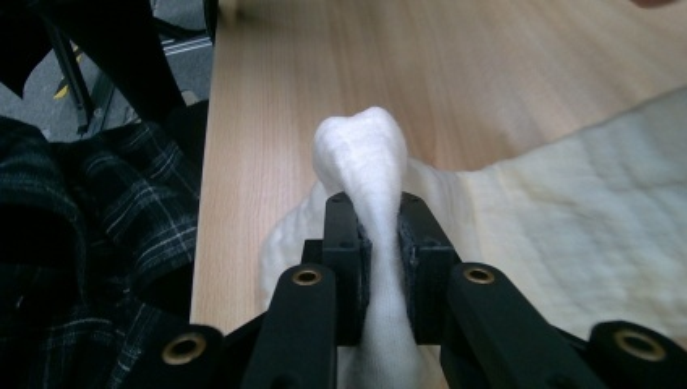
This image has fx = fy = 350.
I'm checking: the surface at <107, 109> further than 74 centimeters from the camera? Reply YES or NO.
=> YES.
I'm checking: the surface at <136, 282> further than 48 centimeters from the camera? Reply YES or NO.
=> NO.
I'm checking: the surface at <357, 98> further than 50 centimeters from the camera? Reply YES or NO.
=> NO.
I'm checking: the surface at <657, 190> further than 6 centimeters from the camera? Reply YES or NO.
=> YES.
I'm checking: the surface at <546, 203> further than 20 centimeters from the camera? Reply YES or NO.
=> NO.
I'm checking: the surface at <125, 141> further than 14 centimeters from the camera? Reply YES or NO.
=> YES.
How far into the scene is the surface at <423, 315>, counting from the camera? [cm]
=> Somewhere near 7 centimeters.
Distance from the surface at <125, 141> to the surface at <657, 190>? [cm]
=> About 37 centimeters.
